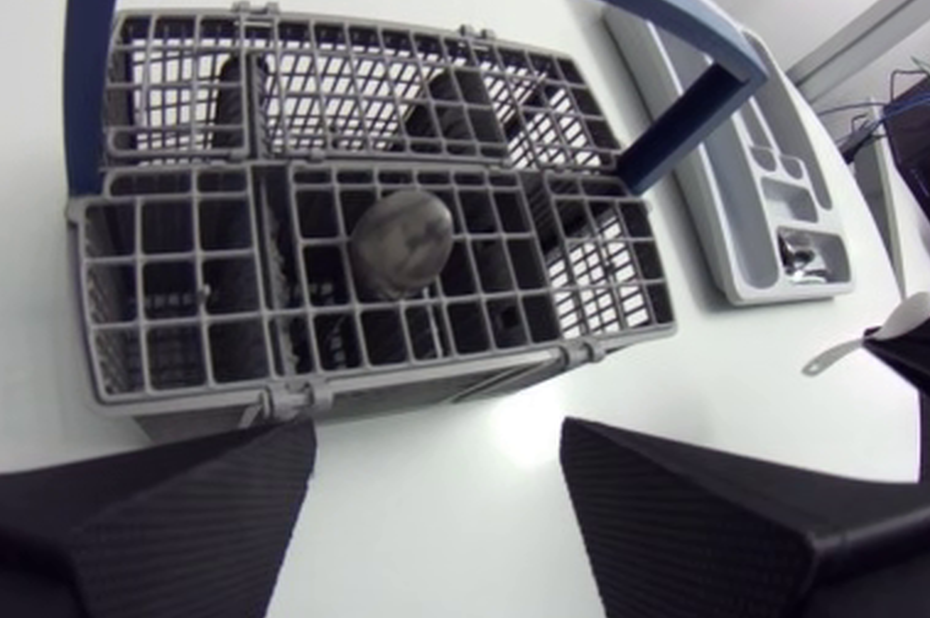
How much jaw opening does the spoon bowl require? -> 28 millimeters
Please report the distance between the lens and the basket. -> 164 millimeters
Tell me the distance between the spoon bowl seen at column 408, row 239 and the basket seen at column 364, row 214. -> 19 millimeters
